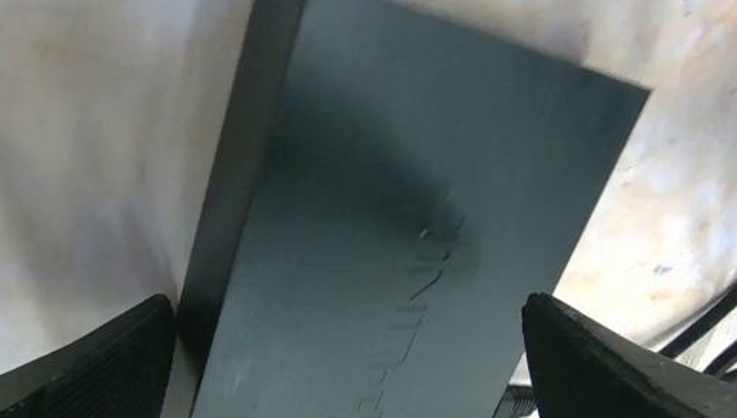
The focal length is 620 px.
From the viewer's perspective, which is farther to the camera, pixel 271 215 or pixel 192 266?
pixel 192 266

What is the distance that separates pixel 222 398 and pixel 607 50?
0.14 meters

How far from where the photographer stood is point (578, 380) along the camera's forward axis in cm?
11.3

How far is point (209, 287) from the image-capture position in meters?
0.13

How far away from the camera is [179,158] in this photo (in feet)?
0.45

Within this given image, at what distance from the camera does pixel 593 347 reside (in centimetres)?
10.8

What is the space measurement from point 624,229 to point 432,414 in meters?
0.10

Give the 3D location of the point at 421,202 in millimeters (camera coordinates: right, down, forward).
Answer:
(12, -1, 139)

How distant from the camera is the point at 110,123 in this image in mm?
126

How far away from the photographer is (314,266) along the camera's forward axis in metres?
0.13

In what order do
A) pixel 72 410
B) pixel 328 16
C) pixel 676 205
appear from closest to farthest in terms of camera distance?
pixel 72 410, pixel 328 16, pixel 676 205

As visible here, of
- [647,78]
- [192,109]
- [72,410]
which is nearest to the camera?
[72,410]

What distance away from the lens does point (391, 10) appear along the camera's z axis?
0.379 feet

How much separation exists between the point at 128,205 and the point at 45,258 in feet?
0.07

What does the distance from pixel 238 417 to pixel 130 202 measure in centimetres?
5.6

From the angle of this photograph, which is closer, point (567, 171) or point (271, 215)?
point (271, 215)

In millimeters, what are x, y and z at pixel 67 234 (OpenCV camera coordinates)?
(-65, 5, 131)

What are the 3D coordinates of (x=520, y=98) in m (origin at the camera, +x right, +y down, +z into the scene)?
(0.034, -0.025, 0.139)

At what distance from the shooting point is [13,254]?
128 mm

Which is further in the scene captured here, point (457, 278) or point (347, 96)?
point (457, 278)

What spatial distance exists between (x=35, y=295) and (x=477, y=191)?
10.3 centimetres

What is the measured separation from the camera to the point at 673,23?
0.621ft

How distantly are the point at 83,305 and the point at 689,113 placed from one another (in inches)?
7.71
